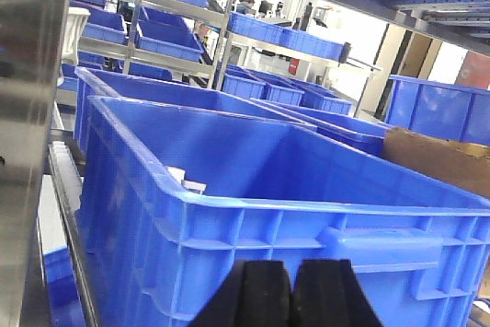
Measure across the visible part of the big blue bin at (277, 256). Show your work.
Actual size ≈ 41.7 cm
Edges: (80, 234), (480, 279)
Size in the image = √((480 − 80)² + (279 − 234)²) = 403 px
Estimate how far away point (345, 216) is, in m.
0.303
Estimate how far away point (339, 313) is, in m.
0.089
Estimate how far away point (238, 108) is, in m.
0.958
